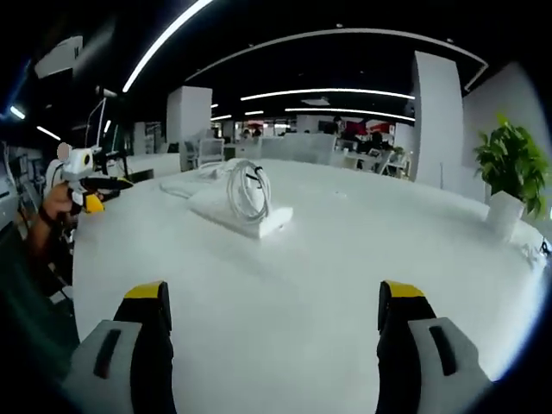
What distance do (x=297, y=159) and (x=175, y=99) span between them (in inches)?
167.40

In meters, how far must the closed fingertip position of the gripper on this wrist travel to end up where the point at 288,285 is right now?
0.057

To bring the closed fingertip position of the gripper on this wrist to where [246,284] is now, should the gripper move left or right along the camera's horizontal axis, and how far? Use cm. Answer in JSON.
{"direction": "left", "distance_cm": 4.2}

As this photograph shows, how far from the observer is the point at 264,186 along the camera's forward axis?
0.659 ft

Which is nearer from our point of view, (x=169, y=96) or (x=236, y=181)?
(x=236, y=181)

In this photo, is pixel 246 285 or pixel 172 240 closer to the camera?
pixel 246 285

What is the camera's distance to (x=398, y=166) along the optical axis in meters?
1.910

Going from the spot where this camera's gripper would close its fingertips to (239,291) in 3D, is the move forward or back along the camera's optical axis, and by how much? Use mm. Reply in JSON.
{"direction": "forward", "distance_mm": 37}

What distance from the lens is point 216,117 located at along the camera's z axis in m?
4.929

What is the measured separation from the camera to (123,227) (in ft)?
0.858

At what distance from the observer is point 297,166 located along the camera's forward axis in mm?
993

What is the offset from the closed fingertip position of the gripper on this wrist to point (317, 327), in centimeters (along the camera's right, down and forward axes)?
(2.4, 4.8, -0.1)

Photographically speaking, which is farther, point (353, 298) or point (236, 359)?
point (353, 298)

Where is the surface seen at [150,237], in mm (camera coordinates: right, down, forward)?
(-205, 52, 242)

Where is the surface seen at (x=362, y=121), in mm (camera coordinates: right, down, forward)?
(2227, -2185, 3926)

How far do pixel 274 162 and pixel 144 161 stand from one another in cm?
170.9

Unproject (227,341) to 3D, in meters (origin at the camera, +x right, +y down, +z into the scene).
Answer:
(-0.038, 0.107, 0.109)

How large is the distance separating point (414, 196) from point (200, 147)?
310.7cm

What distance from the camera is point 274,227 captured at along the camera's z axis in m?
0.284

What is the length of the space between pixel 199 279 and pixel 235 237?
9.7 cm

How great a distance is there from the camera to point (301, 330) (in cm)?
12.4

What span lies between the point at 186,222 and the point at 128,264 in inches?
5.51

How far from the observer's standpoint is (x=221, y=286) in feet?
0.554

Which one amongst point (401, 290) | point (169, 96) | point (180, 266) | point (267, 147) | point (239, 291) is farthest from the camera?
point (169, 96)

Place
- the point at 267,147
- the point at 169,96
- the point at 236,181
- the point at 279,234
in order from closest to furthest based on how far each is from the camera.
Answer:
the point at 236,181 → the point at 279,234 → the point at 267,147 → the point at 169,96

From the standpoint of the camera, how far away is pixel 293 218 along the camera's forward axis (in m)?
0.332

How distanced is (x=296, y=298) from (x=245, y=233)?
139mm
